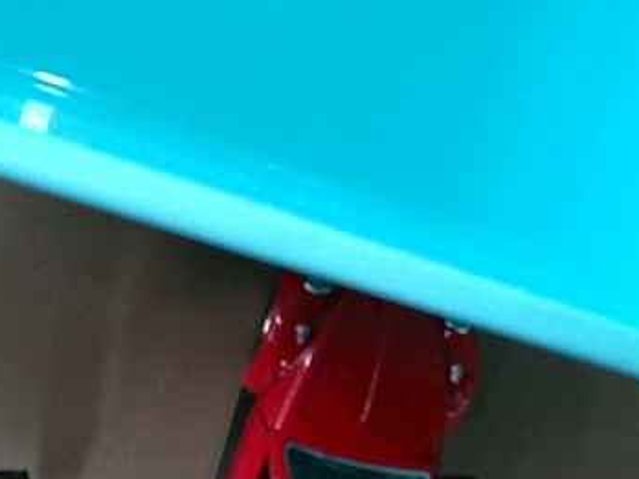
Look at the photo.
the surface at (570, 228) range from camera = 175 mm
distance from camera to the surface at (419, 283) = 69 mm
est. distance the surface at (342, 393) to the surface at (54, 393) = 67 mm
